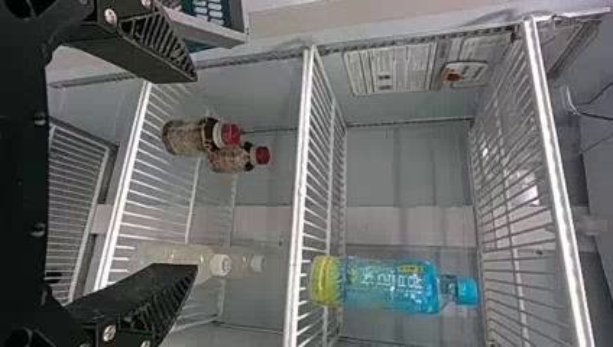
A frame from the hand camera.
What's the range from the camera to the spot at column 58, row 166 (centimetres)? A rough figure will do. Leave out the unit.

81

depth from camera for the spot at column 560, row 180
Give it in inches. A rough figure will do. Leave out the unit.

13

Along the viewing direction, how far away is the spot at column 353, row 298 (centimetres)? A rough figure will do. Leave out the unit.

39

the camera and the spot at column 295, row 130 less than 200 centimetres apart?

yes

